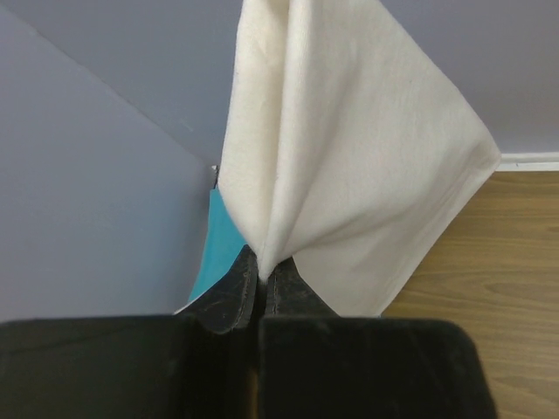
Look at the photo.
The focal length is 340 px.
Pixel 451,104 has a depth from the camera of 20.3 centimetres.
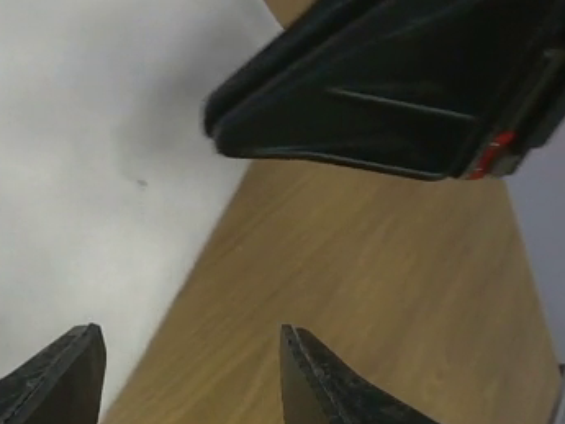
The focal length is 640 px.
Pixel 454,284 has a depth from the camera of 55.4 centimetres.
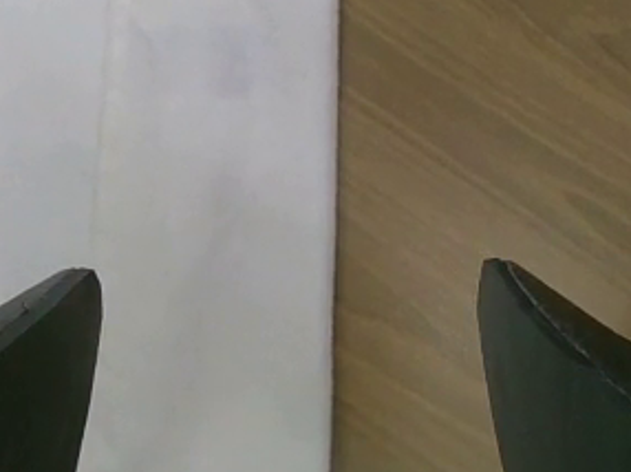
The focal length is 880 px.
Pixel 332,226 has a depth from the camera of 33.4 centimetres.
